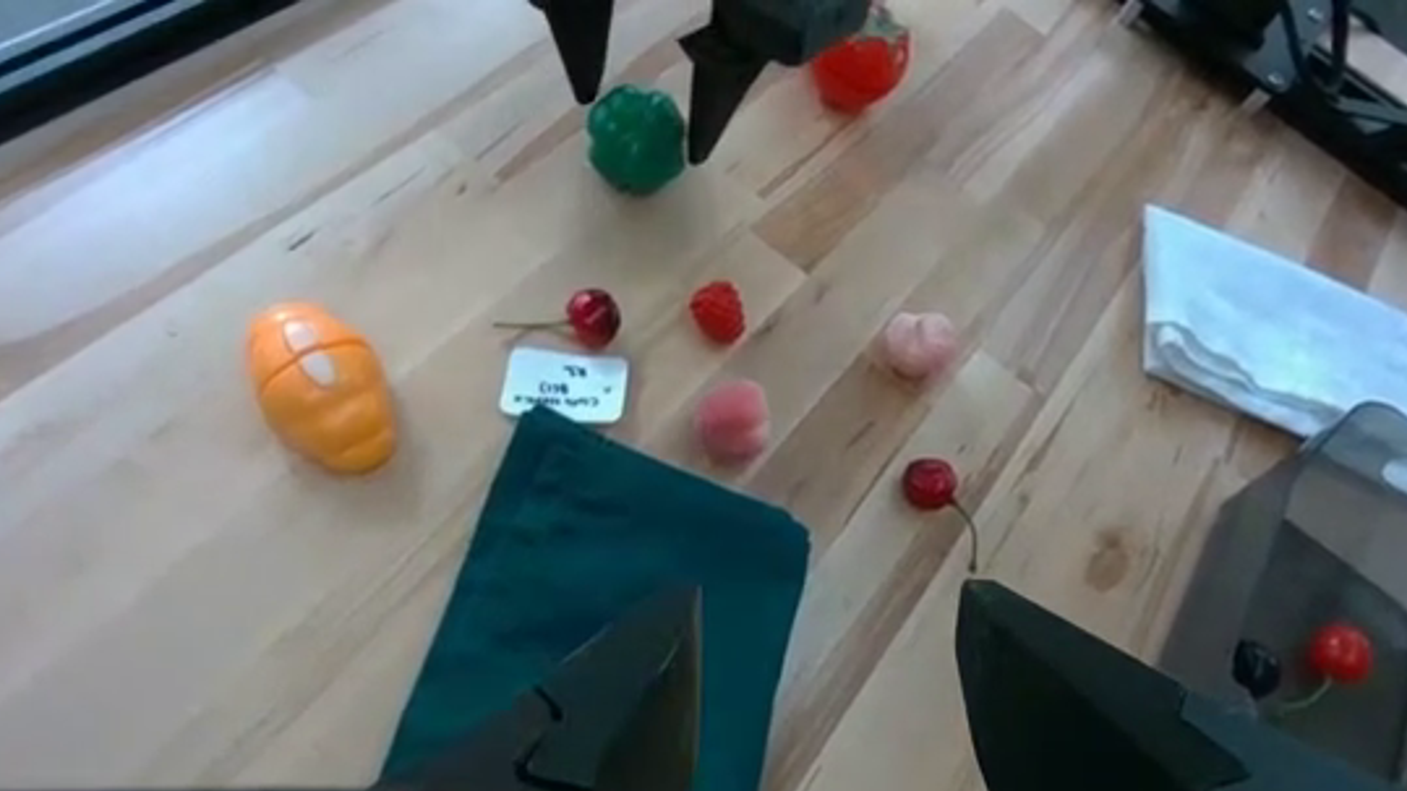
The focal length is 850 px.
- With the camera looking straight north, which compass direction, east or west, leads from the small white card at pixel 572,382 toward the toy at pixel 311,364?
- west
- If x runs from the photo's left edge rightward, is the red cherry at pixel 1340,648's x minus the small white card at pixel 572,382's x negative?
- no
- Which direction, left or right, should a viewer glance to move from the toy at pixel 311,364 over to the red cherry at pixel 1340,648 in this picture?
- right
